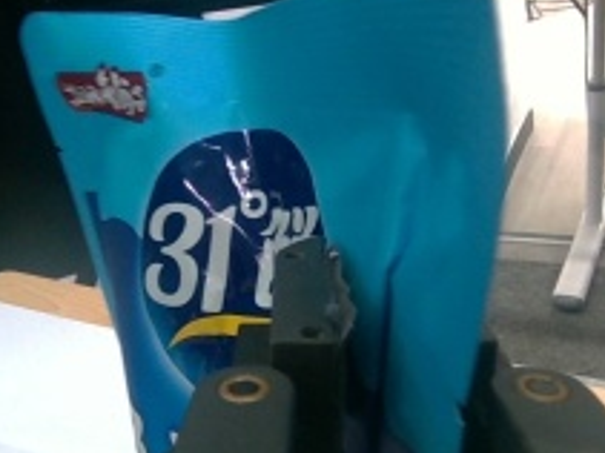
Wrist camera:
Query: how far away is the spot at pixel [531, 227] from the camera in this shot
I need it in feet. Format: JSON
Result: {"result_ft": 5.6}
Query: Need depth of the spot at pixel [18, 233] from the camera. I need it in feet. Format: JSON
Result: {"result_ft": 5.0}
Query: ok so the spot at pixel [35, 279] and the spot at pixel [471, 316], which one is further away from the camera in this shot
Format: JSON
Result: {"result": "spot at pixel [35, 279]"}
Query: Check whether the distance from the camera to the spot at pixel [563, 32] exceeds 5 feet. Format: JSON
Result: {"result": true}
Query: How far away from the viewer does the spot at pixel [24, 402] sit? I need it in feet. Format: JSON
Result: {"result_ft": 1.5}
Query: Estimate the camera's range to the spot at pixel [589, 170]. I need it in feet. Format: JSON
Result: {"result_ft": 5.1}
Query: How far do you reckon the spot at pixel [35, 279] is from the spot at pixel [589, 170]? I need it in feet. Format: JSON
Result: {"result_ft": 4.5}
